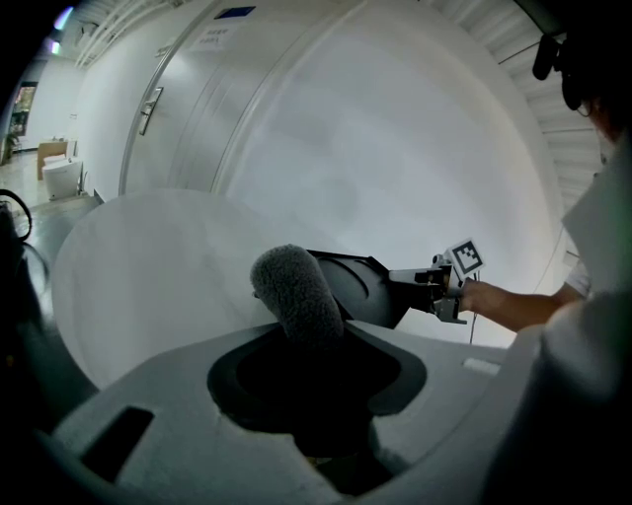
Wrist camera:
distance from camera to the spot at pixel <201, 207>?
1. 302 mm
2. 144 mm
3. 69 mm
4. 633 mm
1. 302 mm
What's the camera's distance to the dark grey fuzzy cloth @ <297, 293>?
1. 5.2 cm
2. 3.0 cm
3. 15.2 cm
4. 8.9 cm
4. 8.9 cm
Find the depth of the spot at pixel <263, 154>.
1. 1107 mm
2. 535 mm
2. 535 mm
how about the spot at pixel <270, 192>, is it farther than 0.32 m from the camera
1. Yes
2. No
1. Yes
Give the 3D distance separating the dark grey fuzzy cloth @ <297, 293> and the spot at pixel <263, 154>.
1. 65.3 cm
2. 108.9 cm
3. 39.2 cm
1. 65.3 cm
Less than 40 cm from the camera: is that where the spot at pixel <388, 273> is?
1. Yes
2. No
1. Yes
